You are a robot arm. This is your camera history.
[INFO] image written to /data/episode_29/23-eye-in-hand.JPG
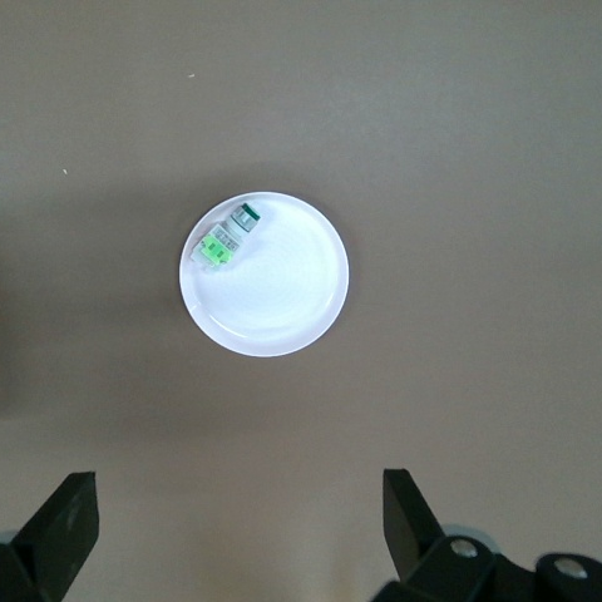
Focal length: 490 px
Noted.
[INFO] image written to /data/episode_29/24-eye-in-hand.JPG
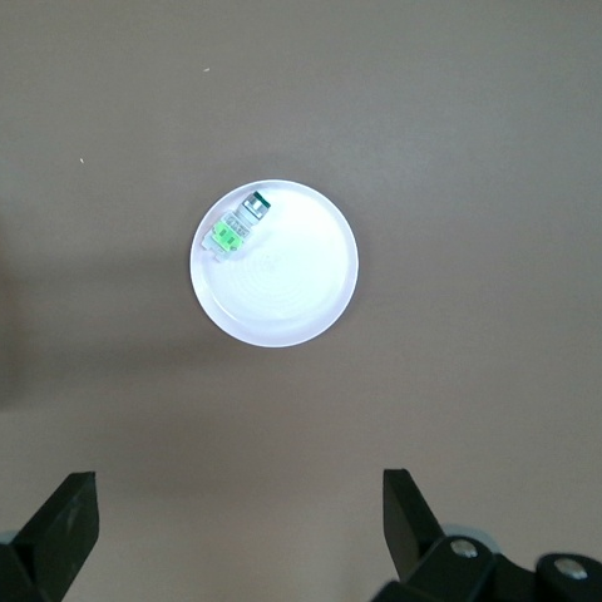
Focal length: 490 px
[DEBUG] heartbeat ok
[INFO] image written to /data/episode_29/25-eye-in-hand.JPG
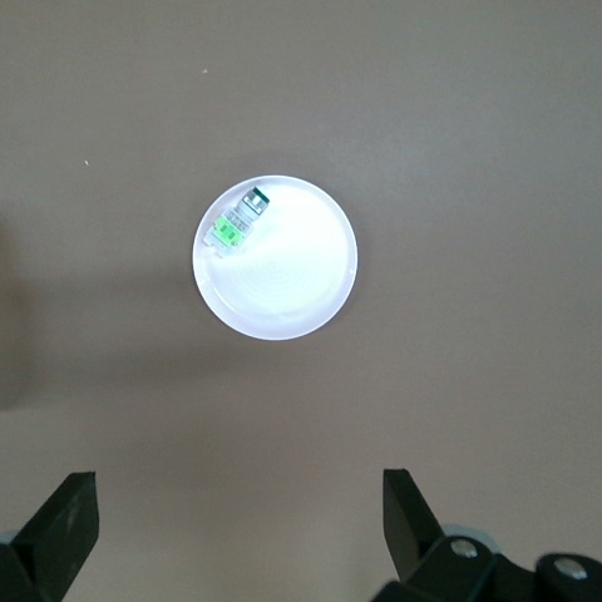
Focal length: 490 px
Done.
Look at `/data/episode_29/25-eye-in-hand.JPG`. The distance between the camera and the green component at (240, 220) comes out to 0.53 meters.
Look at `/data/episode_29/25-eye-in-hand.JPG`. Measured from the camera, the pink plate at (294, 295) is 0.57 meters away.
